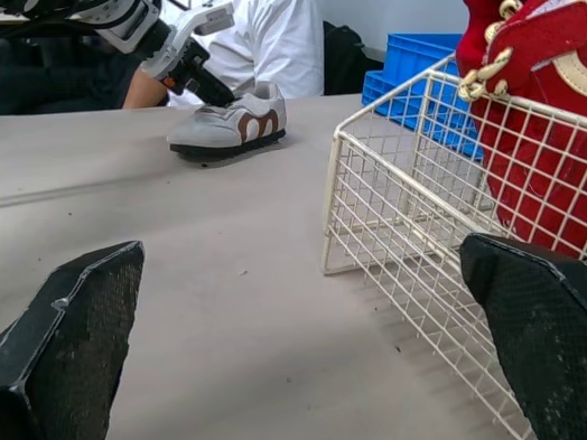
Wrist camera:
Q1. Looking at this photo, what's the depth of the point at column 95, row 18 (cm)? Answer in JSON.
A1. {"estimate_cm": 36.8}

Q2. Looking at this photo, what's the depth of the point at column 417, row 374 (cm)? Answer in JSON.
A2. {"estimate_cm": 24.9}

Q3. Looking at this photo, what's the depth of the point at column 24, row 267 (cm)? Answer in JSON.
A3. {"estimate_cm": 29.9}

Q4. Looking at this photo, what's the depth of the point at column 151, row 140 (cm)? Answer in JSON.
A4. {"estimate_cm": 52.4}

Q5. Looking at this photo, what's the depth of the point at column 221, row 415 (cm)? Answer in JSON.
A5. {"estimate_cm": 21.4}

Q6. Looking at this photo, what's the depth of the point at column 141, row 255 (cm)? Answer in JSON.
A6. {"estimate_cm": 9.9}

